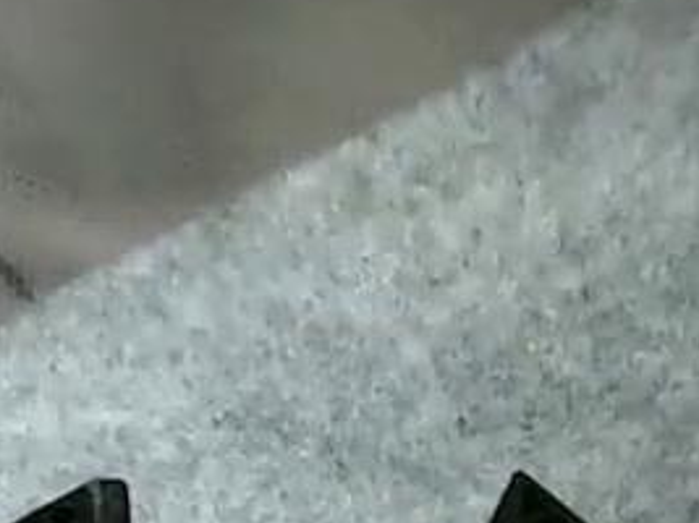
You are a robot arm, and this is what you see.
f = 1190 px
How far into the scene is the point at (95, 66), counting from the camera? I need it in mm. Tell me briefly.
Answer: Maybe 149 millimetres.
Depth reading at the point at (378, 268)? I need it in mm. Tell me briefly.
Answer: Close to 169 millimetres.
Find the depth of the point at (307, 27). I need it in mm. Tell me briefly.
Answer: Estimated at 153 millimetres.
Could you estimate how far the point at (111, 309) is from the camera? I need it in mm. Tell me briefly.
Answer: 165 millimetres from the camera.
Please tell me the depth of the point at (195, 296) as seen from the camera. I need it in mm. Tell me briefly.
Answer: Approximately 167 millimetres.
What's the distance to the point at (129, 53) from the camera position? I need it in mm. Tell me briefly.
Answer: I'd say 150 millimetres.
